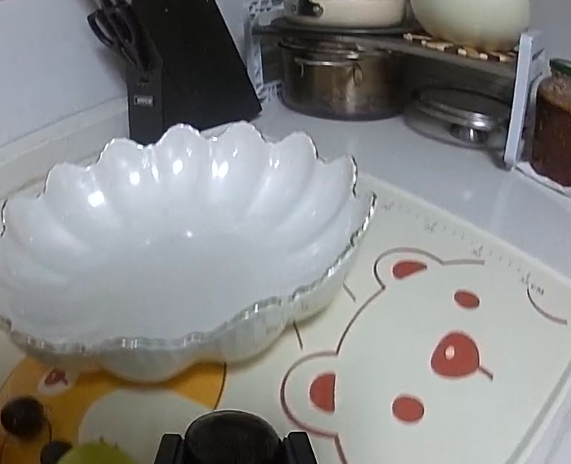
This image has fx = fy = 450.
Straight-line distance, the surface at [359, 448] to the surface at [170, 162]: 12.0 in.
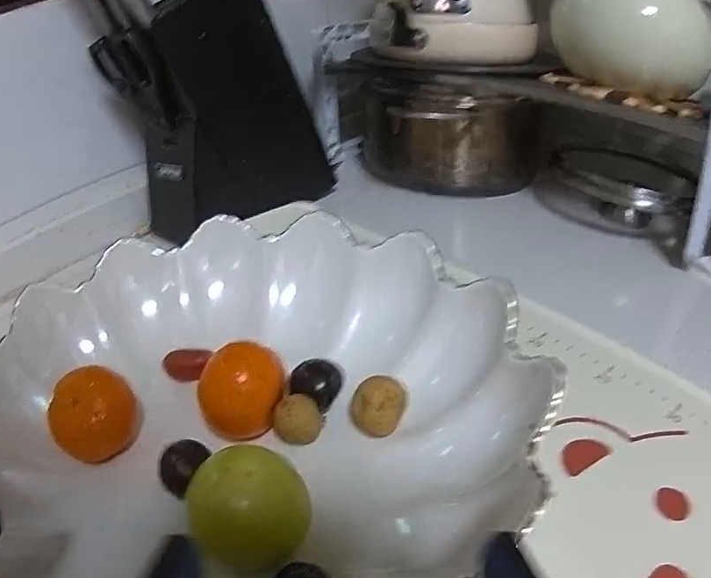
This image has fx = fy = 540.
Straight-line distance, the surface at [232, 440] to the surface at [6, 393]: 5.0 in.
